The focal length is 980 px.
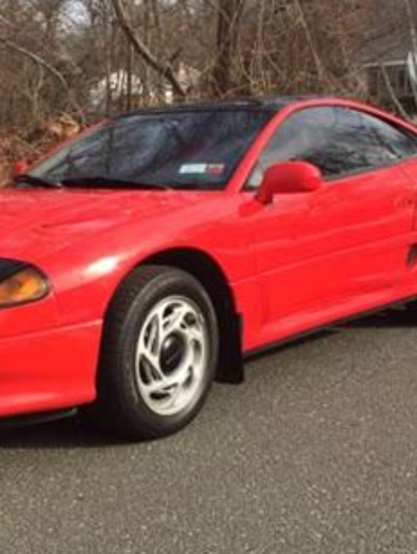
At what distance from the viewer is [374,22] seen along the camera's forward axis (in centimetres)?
1394

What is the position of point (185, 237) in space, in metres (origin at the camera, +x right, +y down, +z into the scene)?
(-0.10, -0.16, 4.01)

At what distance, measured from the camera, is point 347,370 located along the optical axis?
16.0 feet

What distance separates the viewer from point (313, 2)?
40.2 feet

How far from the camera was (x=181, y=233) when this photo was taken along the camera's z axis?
13.1 ft

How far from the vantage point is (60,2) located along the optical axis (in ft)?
44.7

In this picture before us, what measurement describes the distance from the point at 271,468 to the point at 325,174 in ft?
5.93

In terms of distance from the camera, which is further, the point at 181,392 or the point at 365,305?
the point at 365,305

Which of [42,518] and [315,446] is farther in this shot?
[315,446]

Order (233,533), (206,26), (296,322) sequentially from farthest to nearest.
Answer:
(206,26)
(296,322)
(233,533)

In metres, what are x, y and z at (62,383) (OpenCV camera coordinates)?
(-0.54, 0.39, 3.56)

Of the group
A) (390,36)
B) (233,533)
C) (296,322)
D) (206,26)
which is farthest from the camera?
(390,36)

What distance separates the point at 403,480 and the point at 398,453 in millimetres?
270

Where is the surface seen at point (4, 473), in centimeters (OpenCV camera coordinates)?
(-75, 72, 354)

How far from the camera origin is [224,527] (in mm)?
3136

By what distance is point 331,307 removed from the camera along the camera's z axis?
480cm

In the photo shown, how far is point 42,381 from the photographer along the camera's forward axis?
3513mm

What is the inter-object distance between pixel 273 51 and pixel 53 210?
8.42 m

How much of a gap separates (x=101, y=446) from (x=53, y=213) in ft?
3.26

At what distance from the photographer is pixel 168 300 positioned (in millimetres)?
3899

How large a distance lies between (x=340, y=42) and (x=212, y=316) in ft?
29.9

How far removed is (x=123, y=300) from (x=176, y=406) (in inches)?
20.4

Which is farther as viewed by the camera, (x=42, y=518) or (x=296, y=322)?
(x=296, y=322)
